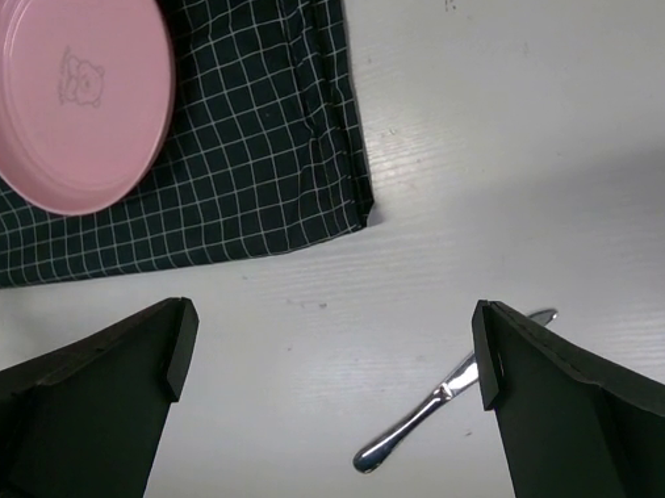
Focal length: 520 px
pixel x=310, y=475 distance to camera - 408 millimetres
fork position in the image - No fork visible
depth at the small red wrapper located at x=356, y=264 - Small red wrapper not visible
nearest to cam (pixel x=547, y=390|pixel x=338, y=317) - Pixel x=547, y=390
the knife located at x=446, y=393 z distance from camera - 349 millimetres
